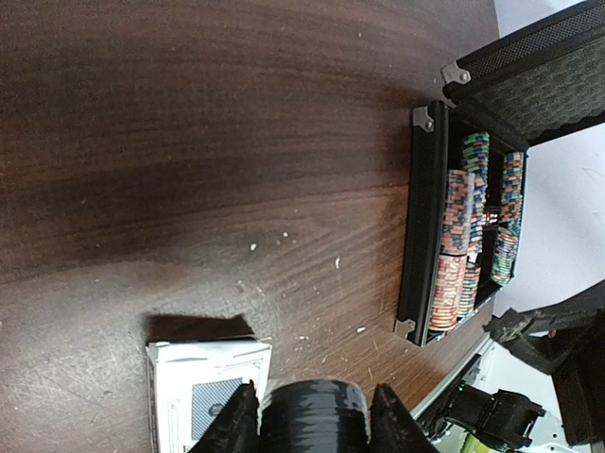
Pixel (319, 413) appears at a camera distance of 8 centimeters.
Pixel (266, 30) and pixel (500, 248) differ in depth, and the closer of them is pixel (266, 30).
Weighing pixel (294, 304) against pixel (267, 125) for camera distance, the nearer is pixel (267, 125).
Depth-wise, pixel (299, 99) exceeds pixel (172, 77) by 5 centimeters.
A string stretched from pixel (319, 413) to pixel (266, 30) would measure 18 centimeters.
